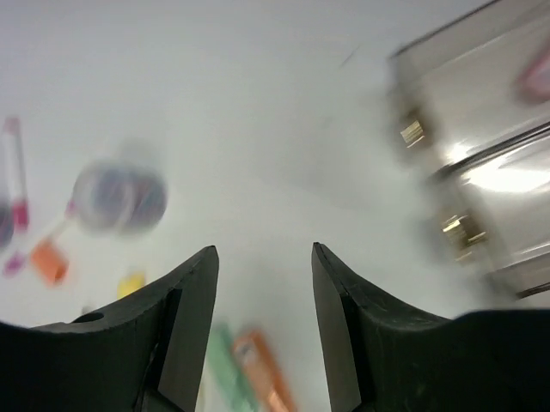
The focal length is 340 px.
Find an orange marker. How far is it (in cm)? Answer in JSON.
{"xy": [254, 358], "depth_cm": 27.8}
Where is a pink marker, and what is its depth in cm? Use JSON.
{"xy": [12, 126], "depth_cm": 37.6}
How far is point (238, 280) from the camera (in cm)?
29.7
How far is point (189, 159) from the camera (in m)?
0.313
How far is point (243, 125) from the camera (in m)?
0.298
